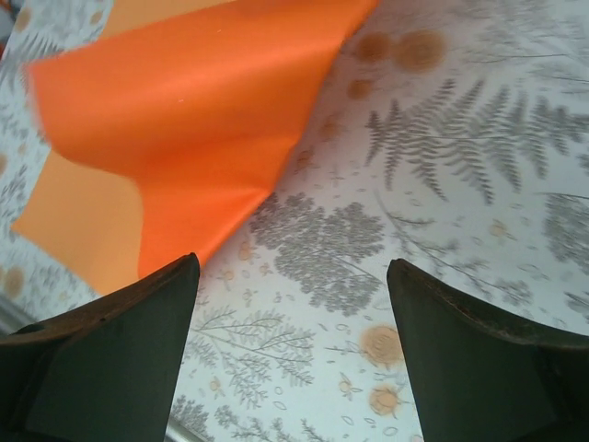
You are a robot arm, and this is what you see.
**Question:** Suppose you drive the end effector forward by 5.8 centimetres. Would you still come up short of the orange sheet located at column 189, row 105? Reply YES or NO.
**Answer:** YES

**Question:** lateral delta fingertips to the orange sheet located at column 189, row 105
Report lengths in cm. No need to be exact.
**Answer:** left 6 centimetres

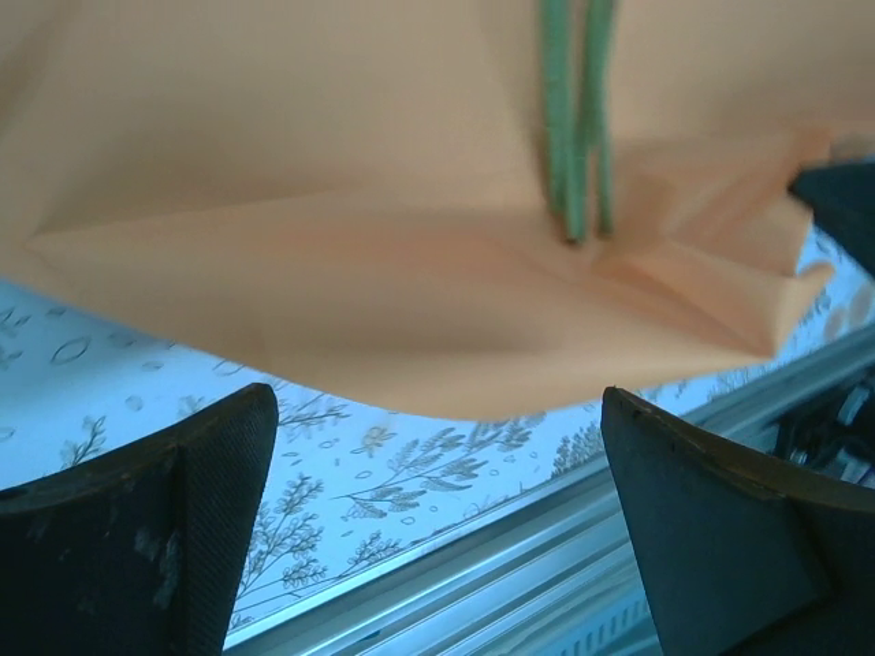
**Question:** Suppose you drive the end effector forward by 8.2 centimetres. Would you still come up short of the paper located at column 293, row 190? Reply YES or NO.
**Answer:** NO

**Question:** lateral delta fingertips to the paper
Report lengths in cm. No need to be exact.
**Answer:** left 5 centimetres

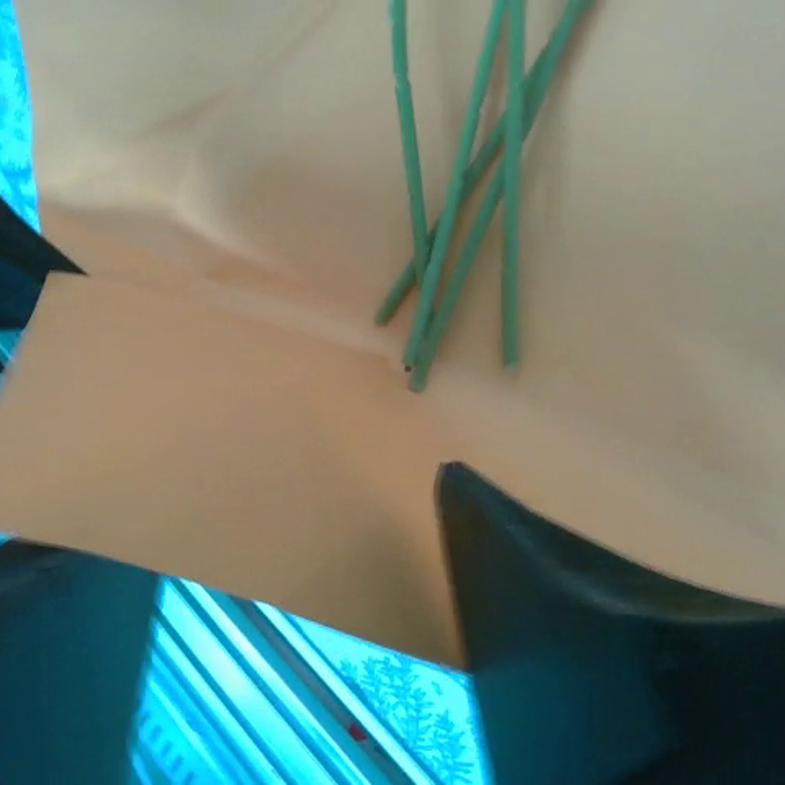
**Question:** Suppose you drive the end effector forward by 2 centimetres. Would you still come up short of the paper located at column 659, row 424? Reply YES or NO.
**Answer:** YES

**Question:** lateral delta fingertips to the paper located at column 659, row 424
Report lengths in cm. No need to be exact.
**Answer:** right 11 centimetres

